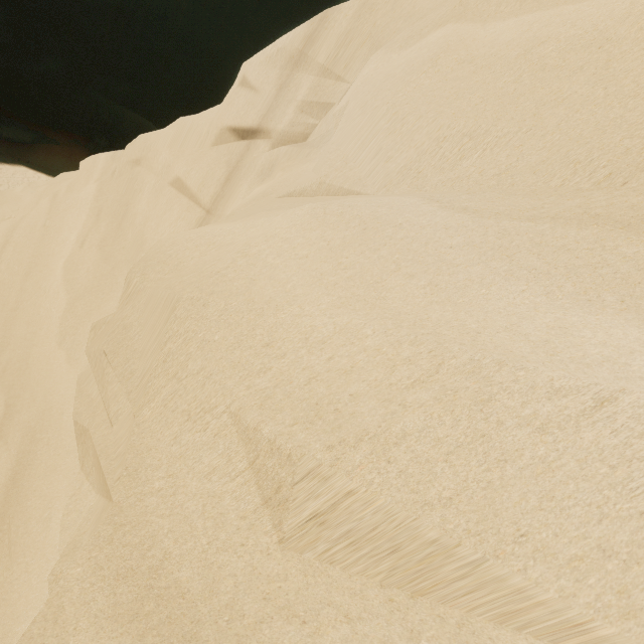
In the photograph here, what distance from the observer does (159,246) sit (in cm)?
327

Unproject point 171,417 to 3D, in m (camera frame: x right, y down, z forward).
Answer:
(-0.80, 0.51, 1.72)

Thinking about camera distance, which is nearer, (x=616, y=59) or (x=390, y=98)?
(x=616, y=59)

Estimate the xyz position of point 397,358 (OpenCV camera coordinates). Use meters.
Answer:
(0.28, 0.14, 1.19)

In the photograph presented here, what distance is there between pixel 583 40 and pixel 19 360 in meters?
10.4

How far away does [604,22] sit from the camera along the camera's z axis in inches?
94.2

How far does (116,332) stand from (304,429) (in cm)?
235

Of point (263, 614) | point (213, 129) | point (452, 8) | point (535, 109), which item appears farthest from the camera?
point (213, 129)

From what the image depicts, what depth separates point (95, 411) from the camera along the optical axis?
3.00 m

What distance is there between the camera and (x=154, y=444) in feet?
5.69

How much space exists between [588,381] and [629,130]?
1.91m

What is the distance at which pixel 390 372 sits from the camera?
3.85ft

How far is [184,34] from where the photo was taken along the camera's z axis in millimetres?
26734

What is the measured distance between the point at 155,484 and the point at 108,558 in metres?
0.31

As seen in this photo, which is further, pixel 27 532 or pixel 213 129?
pixel 213 129

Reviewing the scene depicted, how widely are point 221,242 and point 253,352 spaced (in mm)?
1504

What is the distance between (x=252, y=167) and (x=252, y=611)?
629 centimetres

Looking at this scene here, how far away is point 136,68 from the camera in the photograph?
26.6 m

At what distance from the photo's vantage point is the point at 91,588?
4.19 feet

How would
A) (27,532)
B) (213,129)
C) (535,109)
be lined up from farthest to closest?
(213,129) > (27,532) > (535,109)

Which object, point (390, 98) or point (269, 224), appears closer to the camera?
point (269, 224)

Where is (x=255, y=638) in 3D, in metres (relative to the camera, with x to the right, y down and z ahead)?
(-0.20, 0.95, 0.96)

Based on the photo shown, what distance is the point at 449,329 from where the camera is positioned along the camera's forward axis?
4.00 feet
